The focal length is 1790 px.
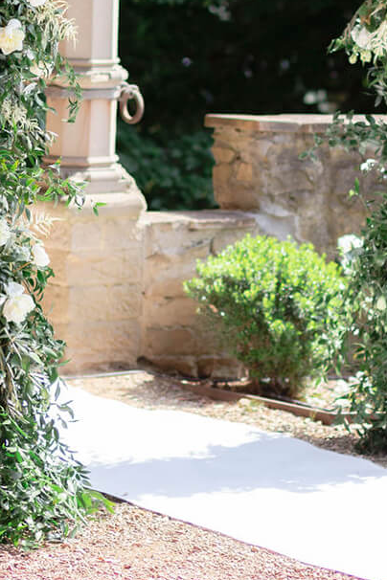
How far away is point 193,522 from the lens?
21.0 ft

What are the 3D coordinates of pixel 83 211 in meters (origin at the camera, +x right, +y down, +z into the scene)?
(-0.52, -0.37, 8.52)

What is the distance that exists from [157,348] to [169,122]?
7502 mm

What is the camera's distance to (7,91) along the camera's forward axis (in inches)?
233

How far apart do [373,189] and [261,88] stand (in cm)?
731

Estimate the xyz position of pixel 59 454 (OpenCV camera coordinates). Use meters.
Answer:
(-0.47, 0.57, 6.31)

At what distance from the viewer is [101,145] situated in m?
8.68

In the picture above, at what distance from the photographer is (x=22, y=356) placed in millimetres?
6041

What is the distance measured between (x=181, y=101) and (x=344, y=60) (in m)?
1.55

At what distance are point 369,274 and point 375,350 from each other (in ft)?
1.03

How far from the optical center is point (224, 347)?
895cm

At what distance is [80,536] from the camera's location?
6131mm

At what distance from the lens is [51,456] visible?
622 centimetres

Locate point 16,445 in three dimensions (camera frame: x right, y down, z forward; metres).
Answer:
(-0.60, 0.52, 6.10)

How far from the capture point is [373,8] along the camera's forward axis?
705 cm

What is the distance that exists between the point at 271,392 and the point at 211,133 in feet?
23.2

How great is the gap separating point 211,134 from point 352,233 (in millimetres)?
6039

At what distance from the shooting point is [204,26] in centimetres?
1641
